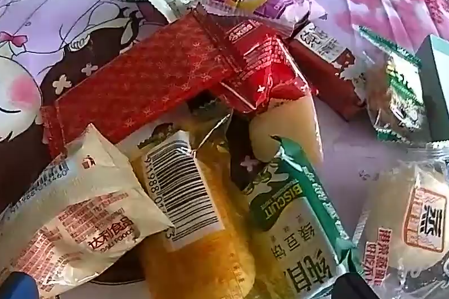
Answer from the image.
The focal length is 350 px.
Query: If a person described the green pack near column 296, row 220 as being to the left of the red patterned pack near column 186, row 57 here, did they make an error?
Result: Yes
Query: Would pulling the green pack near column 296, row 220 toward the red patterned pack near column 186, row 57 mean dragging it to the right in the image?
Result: No
